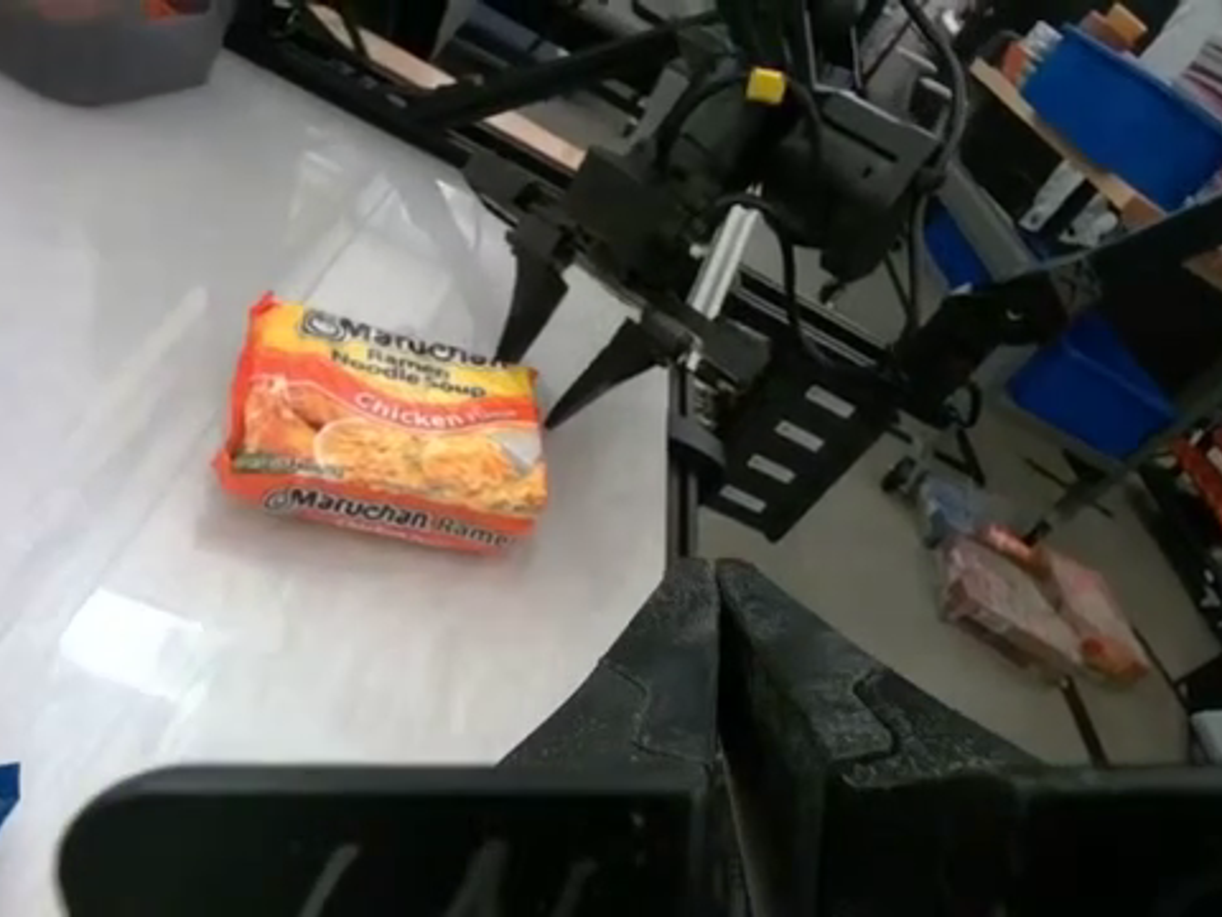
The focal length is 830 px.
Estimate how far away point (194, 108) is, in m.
0.494
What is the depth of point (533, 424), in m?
0.373
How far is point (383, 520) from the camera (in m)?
0.322
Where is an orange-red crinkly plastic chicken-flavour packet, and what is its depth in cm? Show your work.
Pixel: (383, 431)
Edges: (233, 394), (544, 472)
Span in the image = √((544 − 233)² + (472 − 394)²) = 321 px
Actual span ≈ 12.5 cm
Distance from the camera = focal length × actual span / span in the image = 830 × 12.5 / 321 = 32.3 cm
